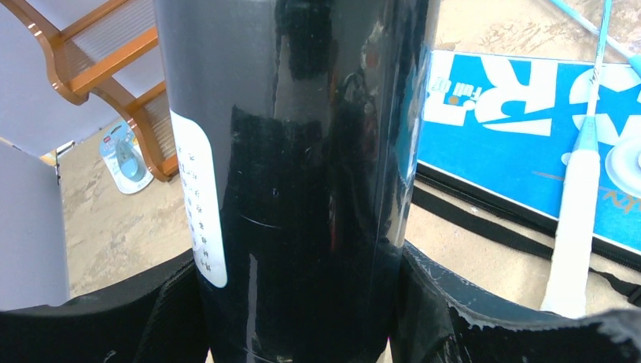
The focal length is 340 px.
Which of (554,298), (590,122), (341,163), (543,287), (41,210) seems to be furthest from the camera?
(41,210)

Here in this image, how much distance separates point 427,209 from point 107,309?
0.334 m

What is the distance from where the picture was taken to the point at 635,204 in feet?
0.976

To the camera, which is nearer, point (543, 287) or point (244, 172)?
point (244, 172)

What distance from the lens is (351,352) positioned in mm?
96

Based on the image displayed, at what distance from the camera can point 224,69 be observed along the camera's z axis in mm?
64

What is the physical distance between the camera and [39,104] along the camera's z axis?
1.825 ft

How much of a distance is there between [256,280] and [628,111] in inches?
17.01

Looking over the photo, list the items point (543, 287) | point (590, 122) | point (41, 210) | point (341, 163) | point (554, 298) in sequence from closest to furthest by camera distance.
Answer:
point (341, 163), point (554, 298), point (543, 287), point (590, 122), point (41, 210)

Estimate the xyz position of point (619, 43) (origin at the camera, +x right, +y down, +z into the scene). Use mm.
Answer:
(352, -162, 386)

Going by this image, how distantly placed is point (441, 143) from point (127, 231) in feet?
1.417

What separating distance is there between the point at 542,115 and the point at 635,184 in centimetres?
10.8

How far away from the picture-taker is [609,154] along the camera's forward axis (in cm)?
32.2

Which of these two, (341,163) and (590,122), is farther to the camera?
(590,122)

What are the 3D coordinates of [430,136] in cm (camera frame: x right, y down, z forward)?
(12.8, -5.2, 39.1)

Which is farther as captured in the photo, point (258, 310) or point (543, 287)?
point (543, 287)

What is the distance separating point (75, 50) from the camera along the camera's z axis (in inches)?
17.71

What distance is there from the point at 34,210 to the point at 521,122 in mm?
697

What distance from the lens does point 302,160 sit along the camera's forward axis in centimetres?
6.8

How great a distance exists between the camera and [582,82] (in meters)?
0.363

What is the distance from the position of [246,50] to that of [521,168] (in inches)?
14.15

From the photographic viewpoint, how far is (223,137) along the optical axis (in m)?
0.069

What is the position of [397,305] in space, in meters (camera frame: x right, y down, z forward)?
(0.025, 0.040, 0.109)
